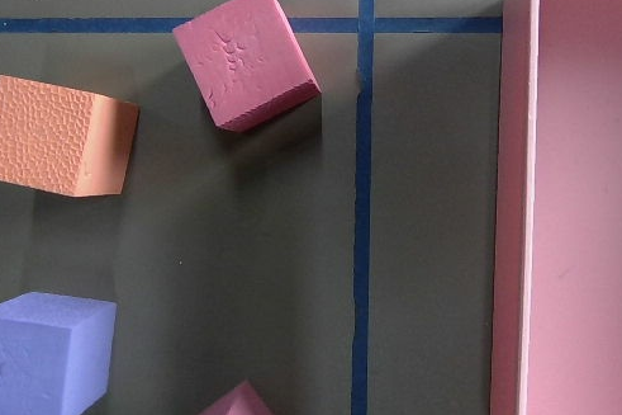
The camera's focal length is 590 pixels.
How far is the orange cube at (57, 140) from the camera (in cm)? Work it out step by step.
Real size ≈ 5.9 cm
Edges: (47, 191), (69, 88)
Size in pixels = √((69 - 47)² + (191 - 88)²) = 105 px
Distance = focal length × real size / size in pixels = 590 × 5.9 / 105 = 33.2 cm
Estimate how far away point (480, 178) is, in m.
0.375
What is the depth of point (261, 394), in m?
0.380
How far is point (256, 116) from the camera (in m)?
0.350
